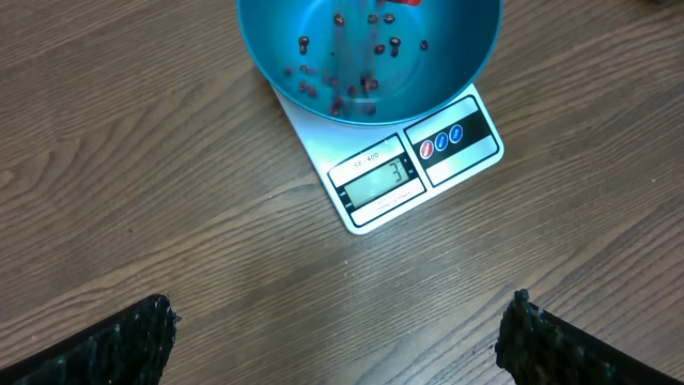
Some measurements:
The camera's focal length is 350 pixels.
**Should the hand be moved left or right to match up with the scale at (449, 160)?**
right

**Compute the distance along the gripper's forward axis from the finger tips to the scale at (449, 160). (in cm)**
20.6 cm

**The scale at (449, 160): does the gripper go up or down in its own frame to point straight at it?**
down

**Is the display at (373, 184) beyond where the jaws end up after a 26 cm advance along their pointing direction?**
nope

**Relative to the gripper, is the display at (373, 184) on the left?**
nope

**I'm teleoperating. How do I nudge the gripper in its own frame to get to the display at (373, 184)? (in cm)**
2.5 cm to the right, 4.9 cm down and 19.3 cm forward

